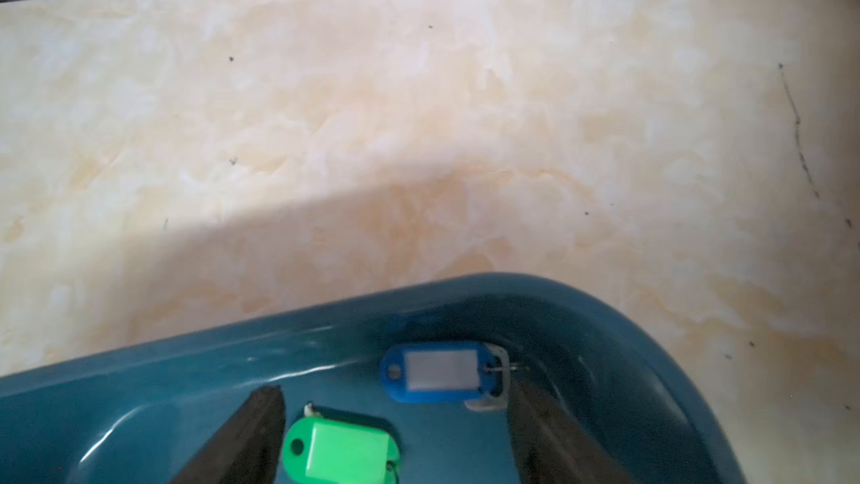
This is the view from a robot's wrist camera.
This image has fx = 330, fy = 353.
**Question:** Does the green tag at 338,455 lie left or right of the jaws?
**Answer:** left

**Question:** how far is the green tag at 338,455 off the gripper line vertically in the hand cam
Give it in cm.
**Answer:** down by 5 centimeters

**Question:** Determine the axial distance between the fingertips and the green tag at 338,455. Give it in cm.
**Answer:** ~2 centimeters

